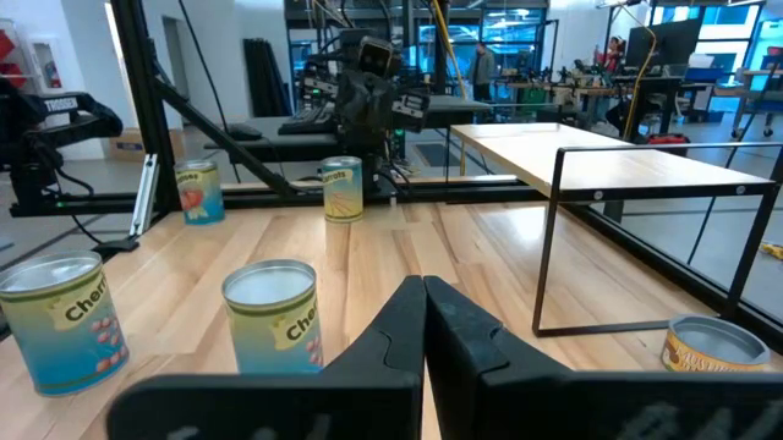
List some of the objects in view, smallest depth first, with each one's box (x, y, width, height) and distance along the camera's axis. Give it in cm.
1. tomato can: [223, 259, 100, 115]; 26.0 cm
2. tomato can: [0, 252, 128, 144]; 29.4 cm
3. wooden shelf: [451, 123, 319, 74]; 47.9 cm
4. tomato can: [175, 160, 50, 65]; 63.9 cm
5. black computer monitor: [625, 20, 76, 47]; 363.3 cm

